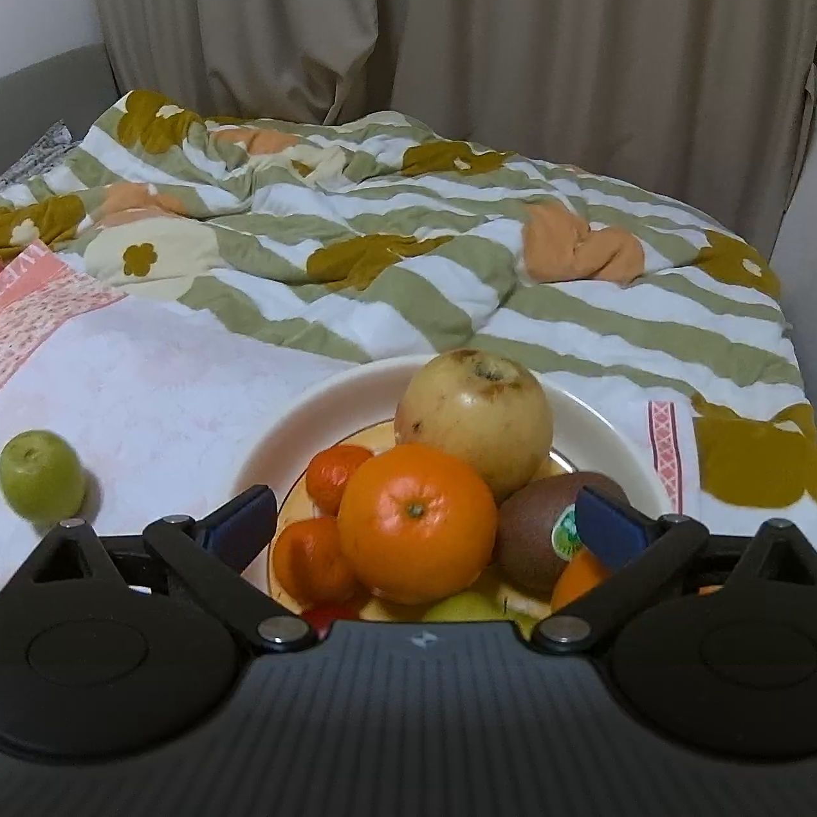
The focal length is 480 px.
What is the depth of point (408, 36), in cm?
100.5
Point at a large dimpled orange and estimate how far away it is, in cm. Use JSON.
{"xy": [417, 522], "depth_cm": 15.3}
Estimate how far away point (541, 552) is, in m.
0.17
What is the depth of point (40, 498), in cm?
17.5
